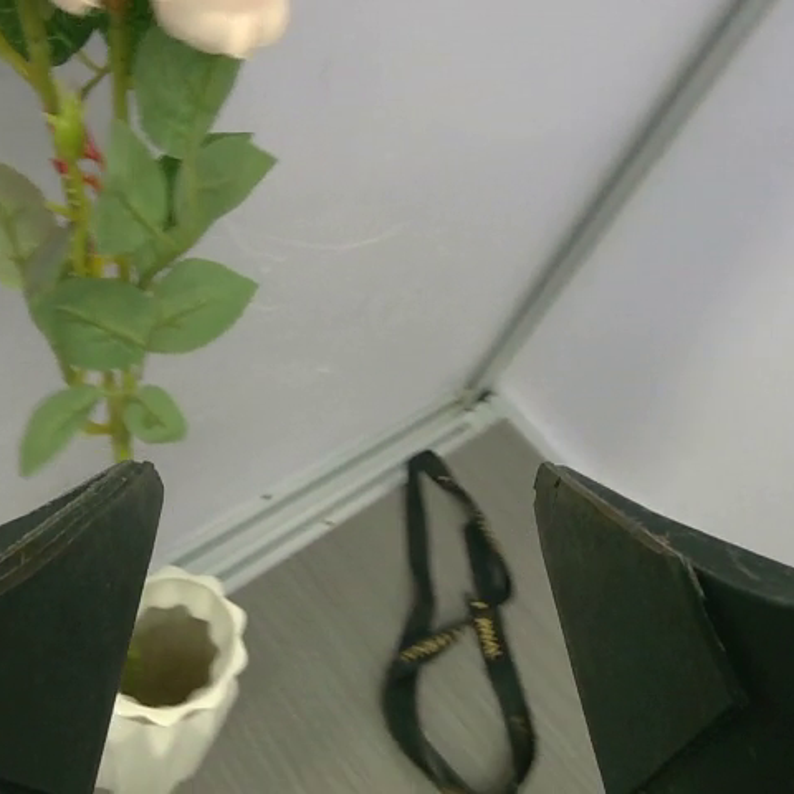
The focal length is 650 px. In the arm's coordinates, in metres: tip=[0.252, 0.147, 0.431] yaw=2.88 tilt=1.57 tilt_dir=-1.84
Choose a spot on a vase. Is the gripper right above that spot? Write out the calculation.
Vase: at (171, 660)
Spot straight below the gripper: (227, 699)
Offset right in the image ≈ -0.025 m
Offset up in the image ≈ 0.025 m
Image right, in the arm's axes = (cos(yaw), sin(yaw)) = (cos(2.88), sin(2.88)) = (-0.966, 0.259)
Image up, in the arm's axes = (-sin(yaw), cos(yaw)) = (-0.259, -0.966)
Move = offset right · image right + offset up · image up = -0.025 · (-0.966, 0.259) + 0.025 · (-0.259, -0.966) = (0.018, -0.031) m
New position = tip + move = (0.252, 0.147) + (0.018, -0.031) = (0.270, 0.116) m
Distance to move = √(0.018² + (-0.031)²) = 0.036 m
Lined up (within 0.02 m)? 0.036 ≥ 0.02, so no
